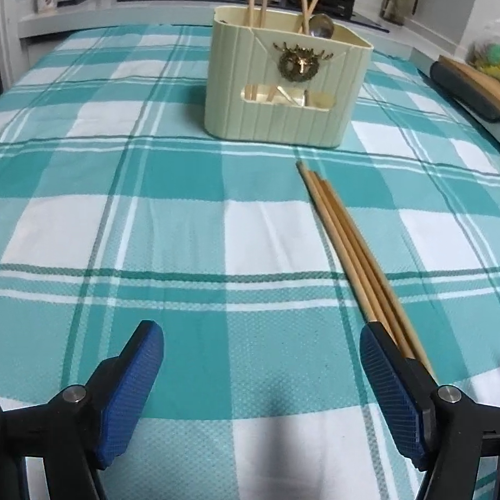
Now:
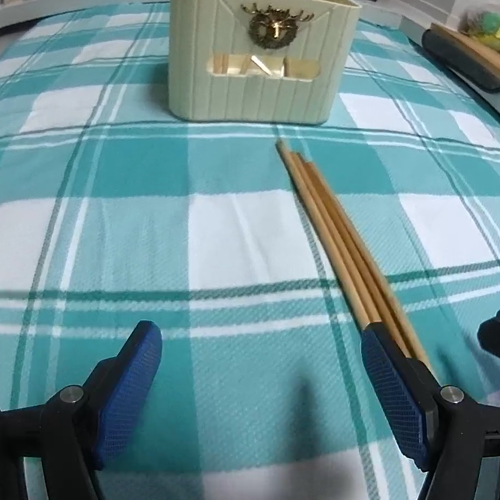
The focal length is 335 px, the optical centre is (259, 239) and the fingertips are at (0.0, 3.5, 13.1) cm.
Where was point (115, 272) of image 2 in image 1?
[163, 258]
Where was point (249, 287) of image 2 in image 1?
[274, 275]
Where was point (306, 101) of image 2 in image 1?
[323, 127]
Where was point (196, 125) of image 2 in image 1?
[228, 143]
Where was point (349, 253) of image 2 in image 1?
[356, 255]
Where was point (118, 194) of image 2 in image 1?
[164, 196]
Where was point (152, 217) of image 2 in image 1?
[194, 216]
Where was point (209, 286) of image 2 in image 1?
[242, 272]
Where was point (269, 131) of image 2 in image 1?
[291, 152]
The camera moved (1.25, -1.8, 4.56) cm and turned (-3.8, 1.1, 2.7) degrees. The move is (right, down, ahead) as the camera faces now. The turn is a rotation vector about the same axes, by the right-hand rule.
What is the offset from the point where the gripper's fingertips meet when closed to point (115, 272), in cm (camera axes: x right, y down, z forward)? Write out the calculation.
Same point in image 1: (163, 258)
Lens distortion: too large to triangulate
Estimated depth ≈ 18.0 cm
Right of the camera ≈ -8.3 cm
Down from the camera ≈ 1.9 cm
Offset = (right, down, depth) - fingertips = (-8.3, 1.9, 18.0) - (0.0, 3.5, 13.1) = (-8.3, -1.6, 4.9) cm
If I closed now, would that point be between the fingertips? no
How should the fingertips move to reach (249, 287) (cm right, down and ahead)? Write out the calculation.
Same point in image 1: (274, 275)
Lens distortion: small
With the camera's turn undone = (274, 275) rotated by (3.8, -1.1, -2.7) degrees = (269, 252)
Parallax in y = 252 - 287 = -35 px
Pixels from centre = 252 - 239 = 13 px
Depth = (focal length * move down - pixels from centre * move ahead) / parallax = (335 * (-1.8) - 13 * 4.56) / (-35) = (-603 - 59.28) / (-35) = -662.28 / (-35) = 18.9 cm
Right of the camera = (x - centre x) * depth / focal length = (249 - 259) * 18.9 / 335 = -0.6 cm
Down from the camera = (y - centre y) * depth / focal length = (287 - 239) * 18.9 / 335 = 2.7 cm
Offset = (right, down, depth) - fingertips = (-0.6, 2.7, 18.9) - (0.0, 3.5, 13.1) = (-0.6, -0.8, 5.8) cm
If I closed now, would that point be between the fingertips? no
